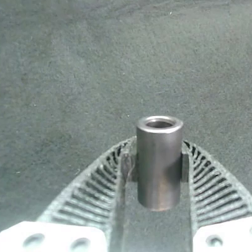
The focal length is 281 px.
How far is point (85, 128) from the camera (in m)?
0.172
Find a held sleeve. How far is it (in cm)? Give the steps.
Pixel: (158, 162)
Endpoints: (157, 210), (159, 115)
Apparent size = sqrt((159 - 157)^2 + (210 - 115)^2) = 95 px
Actual size ≈ 4.1 cm
Distance = focal length * actual size / apparent size = 281 * 4.1 / 95 = 12.1 cm
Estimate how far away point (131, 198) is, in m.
0.165
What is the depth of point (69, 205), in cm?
8.8
